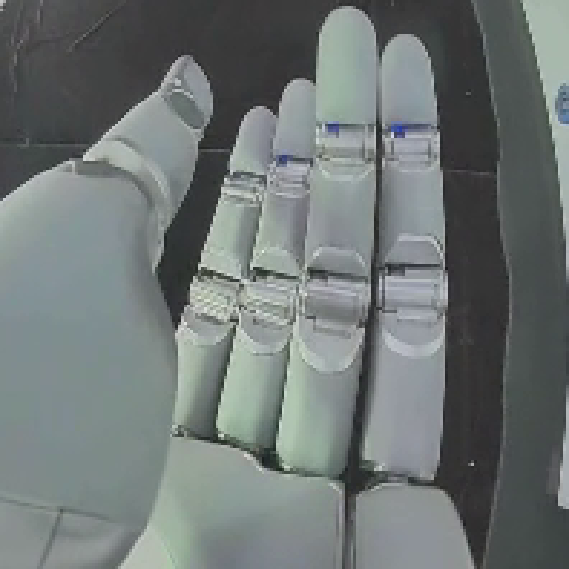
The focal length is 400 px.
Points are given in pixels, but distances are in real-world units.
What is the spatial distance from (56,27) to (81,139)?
37.6cm

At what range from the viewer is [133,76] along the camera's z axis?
835 millimetres

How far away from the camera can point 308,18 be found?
0.840m

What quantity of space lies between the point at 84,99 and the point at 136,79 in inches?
5.75

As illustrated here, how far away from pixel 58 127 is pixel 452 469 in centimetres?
102.9

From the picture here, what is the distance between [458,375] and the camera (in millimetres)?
679

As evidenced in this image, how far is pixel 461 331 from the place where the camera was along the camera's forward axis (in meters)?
0.695

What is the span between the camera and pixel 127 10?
876 millimetres

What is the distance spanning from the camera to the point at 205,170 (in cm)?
74.5

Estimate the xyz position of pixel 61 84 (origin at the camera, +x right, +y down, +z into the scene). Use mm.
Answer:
(-568, -423, 846)

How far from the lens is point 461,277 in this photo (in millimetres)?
716

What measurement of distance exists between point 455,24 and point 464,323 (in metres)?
0.541

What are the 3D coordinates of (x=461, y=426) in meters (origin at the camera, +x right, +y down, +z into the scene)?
(0.309, 0.194, 0.657)

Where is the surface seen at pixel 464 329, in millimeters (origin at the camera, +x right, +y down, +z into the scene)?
(324, 68, 697)

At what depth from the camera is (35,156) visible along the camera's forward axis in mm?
819

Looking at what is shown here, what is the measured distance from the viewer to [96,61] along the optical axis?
2.792ft

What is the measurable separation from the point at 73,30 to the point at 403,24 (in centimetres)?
87.7
